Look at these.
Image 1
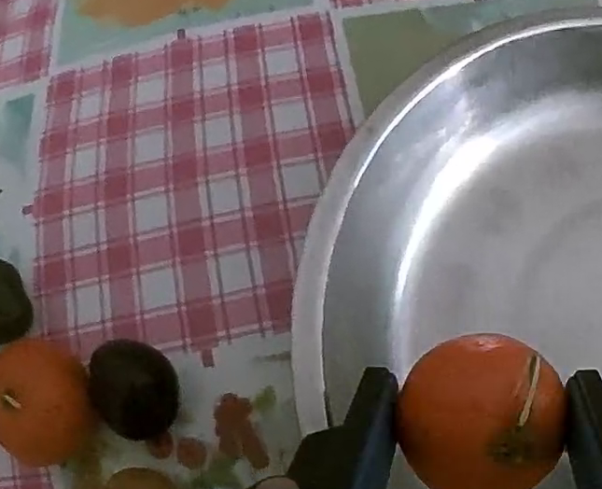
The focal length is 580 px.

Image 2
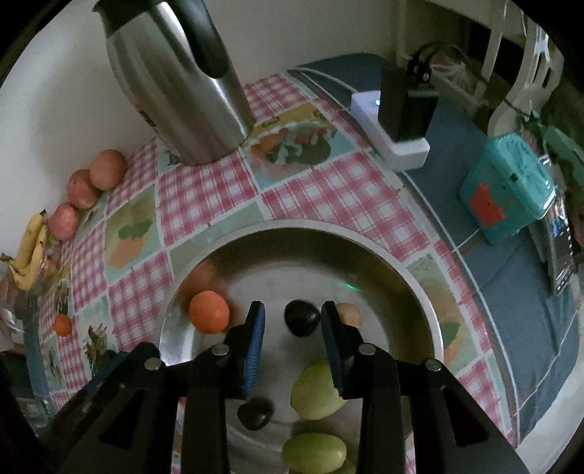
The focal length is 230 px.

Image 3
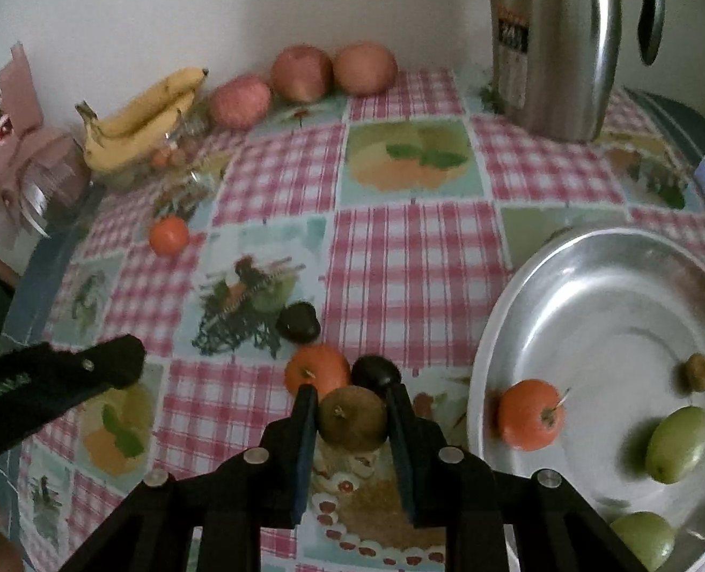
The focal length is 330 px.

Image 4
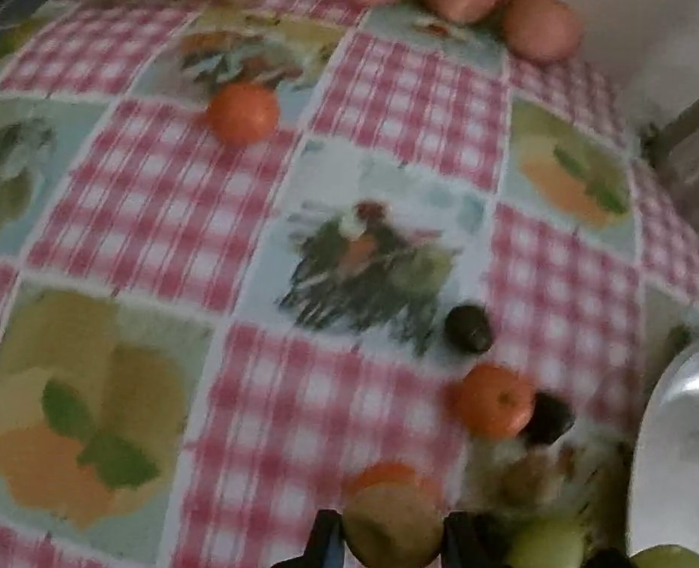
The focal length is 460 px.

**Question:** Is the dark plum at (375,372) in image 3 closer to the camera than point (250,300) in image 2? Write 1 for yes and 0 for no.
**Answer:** 1

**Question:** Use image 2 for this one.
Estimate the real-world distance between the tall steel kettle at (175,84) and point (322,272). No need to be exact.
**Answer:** 23 centimeters.

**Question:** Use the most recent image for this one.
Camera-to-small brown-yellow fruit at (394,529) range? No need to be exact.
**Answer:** 10 centimeters.

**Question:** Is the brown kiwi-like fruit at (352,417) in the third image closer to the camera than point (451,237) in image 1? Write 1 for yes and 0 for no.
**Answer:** 1

